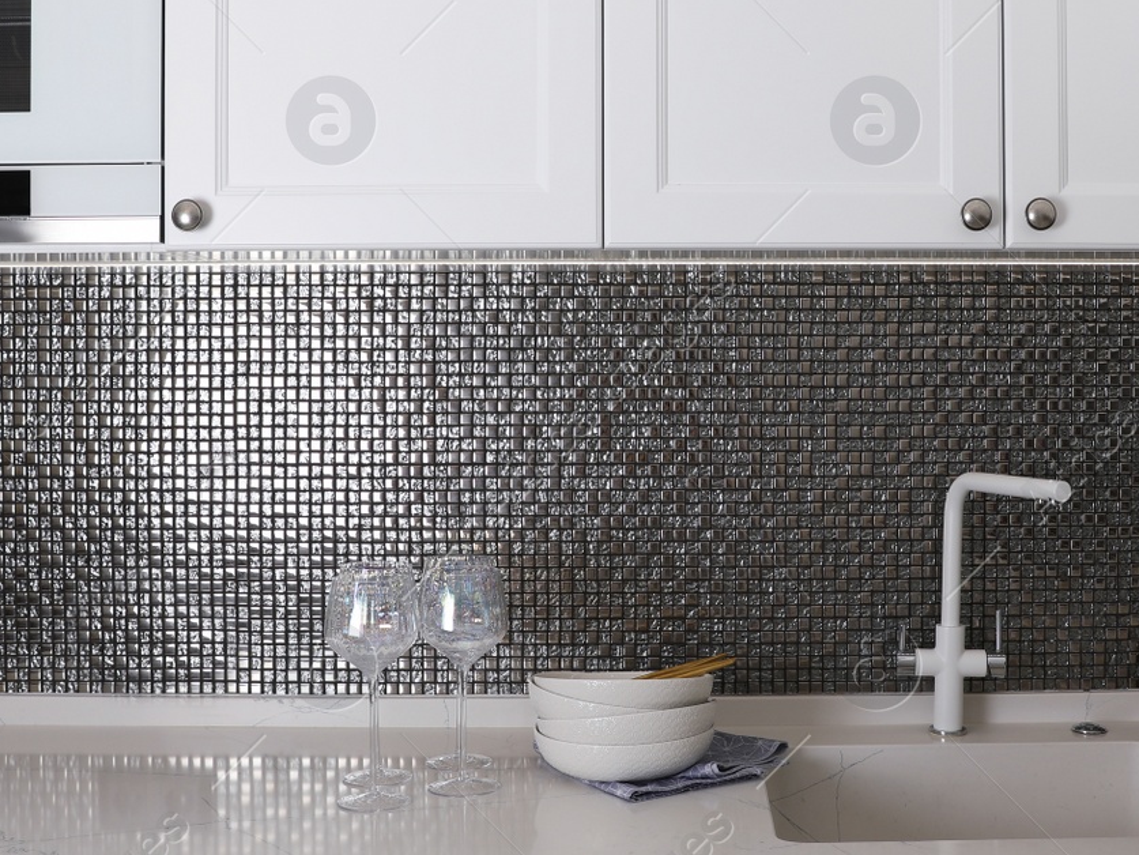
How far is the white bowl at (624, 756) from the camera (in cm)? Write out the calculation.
Edge pixels: (533, 743), (712, 740)
Actual size ≈ 21.9 cm
Apparent size = sqrt((712 - 533)^2 + (743 - 740)^2) = 179 px
Focal length ≈ 1320 px
Distance from the camera = focal length * actual size / apparent size = 1320 * 21.9 / 179 = 161.5 cm
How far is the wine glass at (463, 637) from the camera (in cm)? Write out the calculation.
Edge pixels: (463, 555), (463, 797)
Actual size ≈ 30.1 cm
Apparent size = 797 - 555 = 242 px
Distance from the camera = focal length * actual size / apparent size = 1320 * 30.1 / 242 = 164.2 cm
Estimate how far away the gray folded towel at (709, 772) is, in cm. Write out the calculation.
Edge pixels: (582, 783), (786, 744)
Actual size ≈ 26.2 cm
Apparent size = sqrt((786 - 582)^2 + (783 - 744)^2) = 208 px
Distance from the camera = focal length * actual size / apparent size = 1320 * 26.2 / 208 = 166.3 cm
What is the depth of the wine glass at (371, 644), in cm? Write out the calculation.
Edge pixels: (371, 562), (371, 810)
Actual size ≈ 30.4 cm
Apparent size = 810 - 562 = 248 px
Distance from the camera = focal length * actual size / apparent size = 1320 * 30.4 / 248 = 161.8 cm
